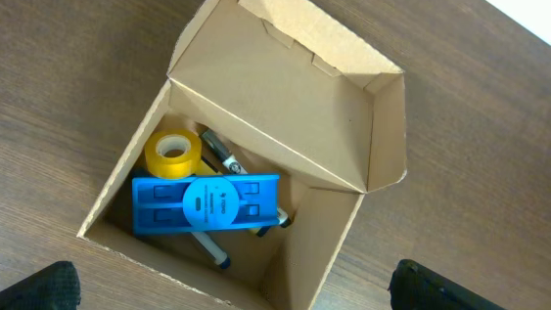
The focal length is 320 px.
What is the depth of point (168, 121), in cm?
33.4
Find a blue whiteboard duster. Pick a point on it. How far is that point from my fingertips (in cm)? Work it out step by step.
Where the fingertips would meet: pixel (235, 276), depth ≈ 9.5 cm
Blue whiteboard duster: pixel (219, 202), depth ≈ 30.4 cm
Ahead = object depth - fingertip depth = 30.4 - 9.5 = 20.9 cm
Right of the fingertips ≈ -1.7 cm
Down from the fingertips ≈ 0.3 cm
Straight-line distance = √(ahead² + right² + down²) = √(20.9² + (-1.7)² + 0.3²) = 21.0 cm
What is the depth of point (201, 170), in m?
0.326
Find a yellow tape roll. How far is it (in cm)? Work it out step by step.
Pixel: (169, 166)
Opposite edges: (145, 154), (201, 154)
Apparent size = 201 - 145 = 56 px
True size ≈ 5.2 cm
Depth = focal length × true size / apparent size = 320 × 5.2 / 56 = 29.7 cm
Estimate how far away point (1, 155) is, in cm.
29.9
